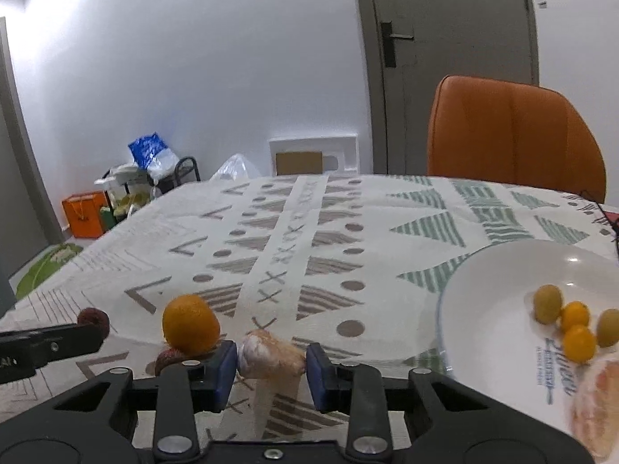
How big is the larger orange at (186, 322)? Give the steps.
Actual size ≈ 4.1 cm
Edges: (172, 300), (206, 351)
Size in pixels = √((206 − 172)² + (351 − 300)²) = 61 px
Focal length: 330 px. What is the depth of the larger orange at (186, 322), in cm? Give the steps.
Depth = focal length × actual size / size in pixels = 330 × 4.1 / 61 = 22.2 cm
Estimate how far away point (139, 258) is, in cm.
34.9
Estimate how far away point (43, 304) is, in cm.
29.6
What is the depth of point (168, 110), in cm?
171.3
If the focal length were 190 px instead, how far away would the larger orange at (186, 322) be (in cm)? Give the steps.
Depth = focal length × actual size / size in pixels = 190 × 4.1 / 61 = 12.8 cm
